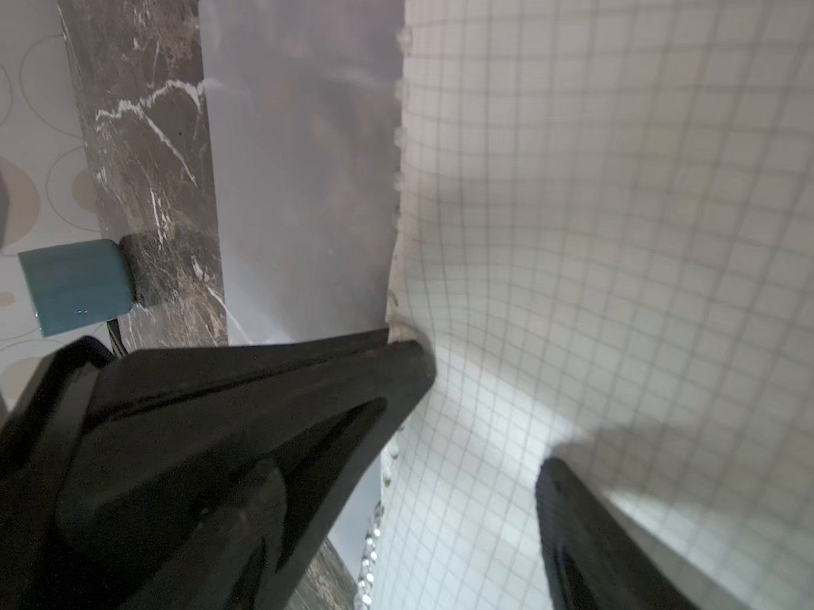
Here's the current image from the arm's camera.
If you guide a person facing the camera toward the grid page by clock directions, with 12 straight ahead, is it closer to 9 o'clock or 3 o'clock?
9 o'clock

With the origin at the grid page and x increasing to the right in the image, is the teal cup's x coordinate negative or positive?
negative

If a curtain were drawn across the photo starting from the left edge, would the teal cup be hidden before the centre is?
yes

